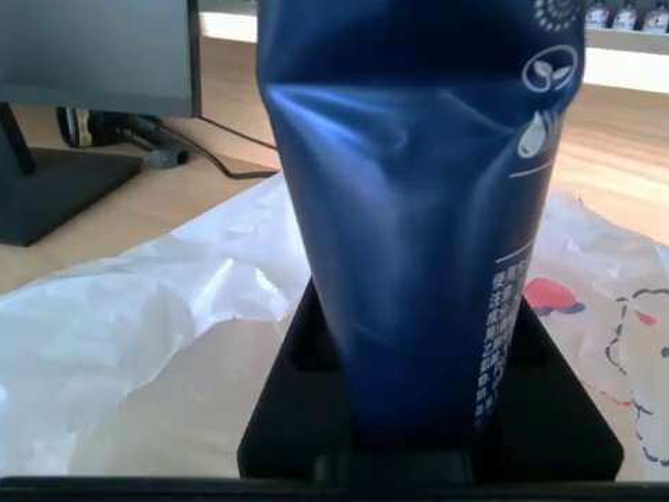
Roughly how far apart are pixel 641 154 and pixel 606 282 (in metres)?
0.214

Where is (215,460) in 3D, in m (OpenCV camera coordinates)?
(-0.057, 0.101, 0.224)

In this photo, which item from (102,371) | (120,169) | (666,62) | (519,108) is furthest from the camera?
(120,169)

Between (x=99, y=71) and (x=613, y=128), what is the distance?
1.364 ft

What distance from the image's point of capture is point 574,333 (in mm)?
212

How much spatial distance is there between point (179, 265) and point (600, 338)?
181mm

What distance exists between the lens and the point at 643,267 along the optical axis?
17.8 centimetres

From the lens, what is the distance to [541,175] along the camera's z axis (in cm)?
5.0

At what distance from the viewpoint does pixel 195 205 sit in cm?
46.5

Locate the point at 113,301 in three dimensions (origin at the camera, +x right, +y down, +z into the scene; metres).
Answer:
(-0.063, 0.015, 0.137)

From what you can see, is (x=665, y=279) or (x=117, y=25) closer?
(x=665, y=279)

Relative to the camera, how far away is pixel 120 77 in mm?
388

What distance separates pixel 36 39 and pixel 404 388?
45.0cm

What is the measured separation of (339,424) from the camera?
0.072m

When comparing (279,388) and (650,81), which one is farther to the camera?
(650,81)

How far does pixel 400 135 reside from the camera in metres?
0.046

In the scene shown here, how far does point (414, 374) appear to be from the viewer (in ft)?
0.204
